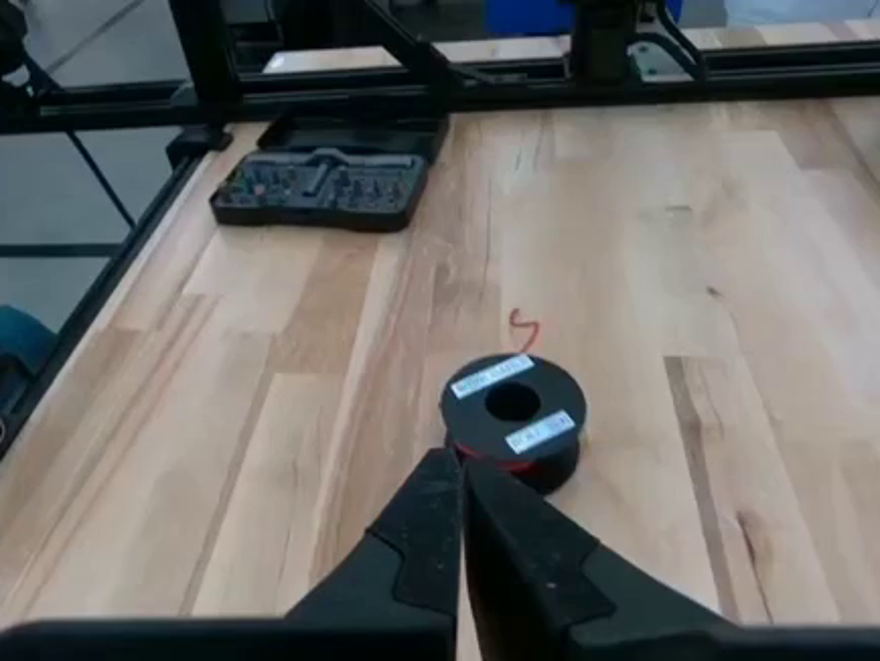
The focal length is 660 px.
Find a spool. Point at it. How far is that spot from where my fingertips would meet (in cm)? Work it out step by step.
Where the fingertips would meet: at (464, 480), depth ≈ 10.9 cm
Spool: at (511, 404), depth ≈ 31.7 cm
Ahead = object depth - fingertip depth = 31.7 - 10.9 = 20.8 cm
Right of the fingertips ≈ 4.3 cm
Down from the fingertips ≈ -0.1 cm
Straight-line distance = √(ahead² + right² + down²) = √(20.8² + 4.3² + (-0.1)²) = 21.2 cm
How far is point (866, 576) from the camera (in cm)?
26.6
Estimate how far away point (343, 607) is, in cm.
5.9
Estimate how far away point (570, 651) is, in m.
0.058
